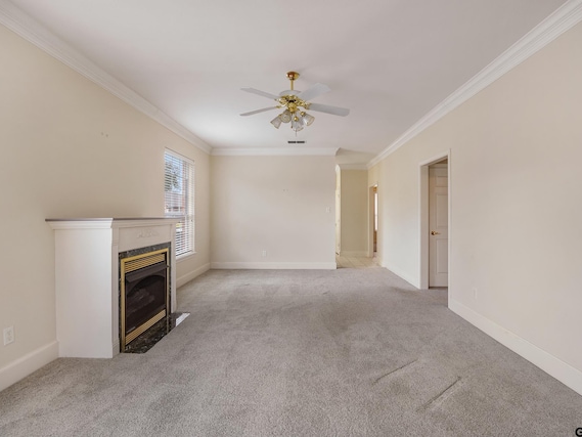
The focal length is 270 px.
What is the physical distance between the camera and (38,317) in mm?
2182

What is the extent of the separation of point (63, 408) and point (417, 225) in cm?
460

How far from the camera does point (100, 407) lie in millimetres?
1725

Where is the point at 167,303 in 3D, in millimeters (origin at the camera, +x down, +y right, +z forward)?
(1008, -1461, 3257)

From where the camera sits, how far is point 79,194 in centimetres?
256

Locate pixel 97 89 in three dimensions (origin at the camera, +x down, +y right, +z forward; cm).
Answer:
(-130, -195, 280)

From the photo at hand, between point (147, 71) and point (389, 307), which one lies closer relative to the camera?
point (147, 71)

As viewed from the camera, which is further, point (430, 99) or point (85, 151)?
point (430, 99)

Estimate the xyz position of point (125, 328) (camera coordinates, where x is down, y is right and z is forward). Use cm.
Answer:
(99, -149, 248)

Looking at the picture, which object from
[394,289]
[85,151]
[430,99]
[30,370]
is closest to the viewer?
[30,370]

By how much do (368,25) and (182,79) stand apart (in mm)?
1954

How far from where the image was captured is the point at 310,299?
12.8ft

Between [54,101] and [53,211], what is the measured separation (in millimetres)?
914

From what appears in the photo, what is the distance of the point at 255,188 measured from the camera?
6.06 metres

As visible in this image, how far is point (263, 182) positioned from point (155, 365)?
14.3ft

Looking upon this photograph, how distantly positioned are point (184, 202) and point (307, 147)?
2743mm

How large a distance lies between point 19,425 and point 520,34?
4288 mm

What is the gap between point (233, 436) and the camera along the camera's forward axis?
1.48 metres

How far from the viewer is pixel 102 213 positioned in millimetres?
2853

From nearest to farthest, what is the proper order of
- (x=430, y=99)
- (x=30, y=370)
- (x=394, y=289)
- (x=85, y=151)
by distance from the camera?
(x=30, y=370) → (x=85, y=151) → (x=430, y=99) → (x=394, y=289)

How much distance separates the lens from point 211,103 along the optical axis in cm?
353

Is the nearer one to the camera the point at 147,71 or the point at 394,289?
the point at 147,71

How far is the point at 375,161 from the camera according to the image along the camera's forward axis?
7.05 metres
